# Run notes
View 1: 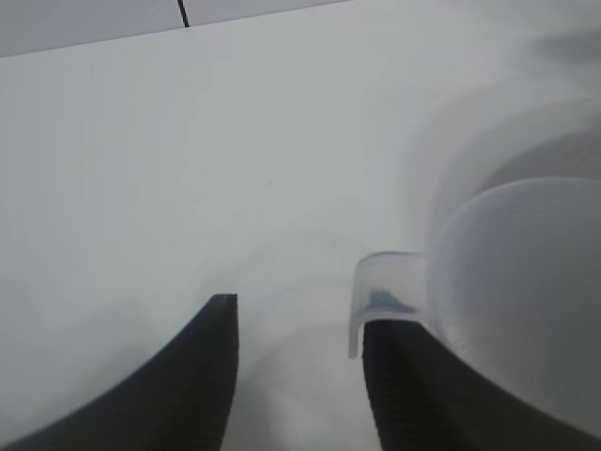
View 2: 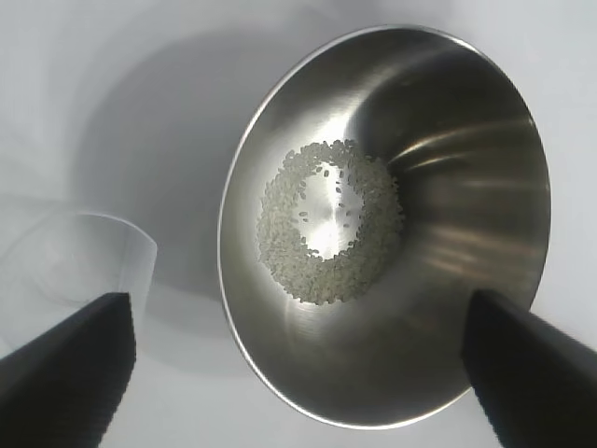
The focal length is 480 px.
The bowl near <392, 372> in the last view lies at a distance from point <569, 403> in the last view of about 237 millimetres.
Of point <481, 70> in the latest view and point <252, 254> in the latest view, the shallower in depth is point <481, 70> in the latest view.
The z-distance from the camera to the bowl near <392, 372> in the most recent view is 307 millimetres.
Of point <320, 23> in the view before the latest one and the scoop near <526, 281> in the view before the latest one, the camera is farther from point <320, 23> in the view before the latest one.
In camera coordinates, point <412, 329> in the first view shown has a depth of 99 millimetres.
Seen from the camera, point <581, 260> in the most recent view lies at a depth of 438 millimetres.
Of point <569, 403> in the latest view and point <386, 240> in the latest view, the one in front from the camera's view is point <569, 403> in the latest view.
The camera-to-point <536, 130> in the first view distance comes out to 262 millimetres.
